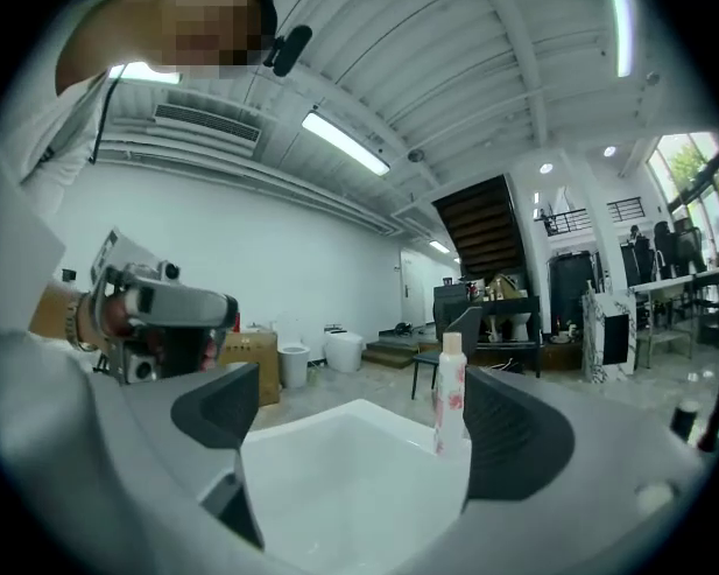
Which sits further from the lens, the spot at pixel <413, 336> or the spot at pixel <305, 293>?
Probably the spot at pixel <413, 336>.
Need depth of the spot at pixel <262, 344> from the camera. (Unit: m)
Depth: 1.34 meters.
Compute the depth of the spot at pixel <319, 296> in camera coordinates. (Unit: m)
2.77 meters, roughly.
